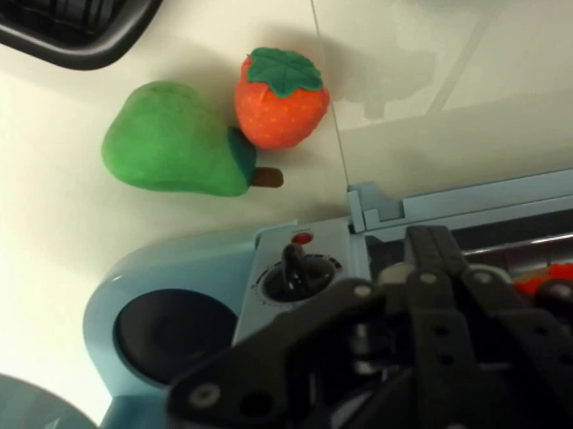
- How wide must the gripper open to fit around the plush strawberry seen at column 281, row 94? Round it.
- 0.05 metres.
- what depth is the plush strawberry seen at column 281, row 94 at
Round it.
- 0.24 metres.
